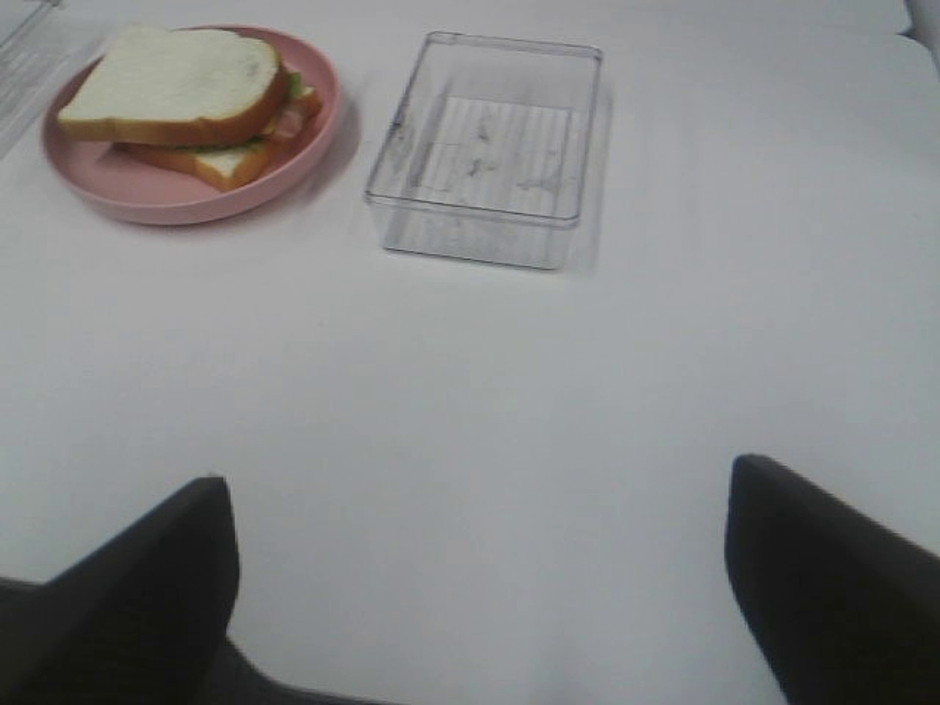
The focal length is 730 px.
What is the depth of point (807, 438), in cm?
39.6
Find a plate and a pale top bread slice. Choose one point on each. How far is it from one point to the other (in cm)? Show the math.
Plate: pixel (135, 191), depth ≈ 50.6 cm
Pale top bread slice: pixel (184, 87), depth ≈ 49.3 cm
Difference across the image ≈ 7.7 cm
Depth difference = 50.6 − 49.3 = 1.3 cm
Distance = √(difference across the image² + depth difference²) = √(7.7² + 1.3²) = 7.8 cm
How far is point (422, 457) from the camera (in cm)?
38.7
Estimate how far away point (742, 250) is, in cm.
48.0
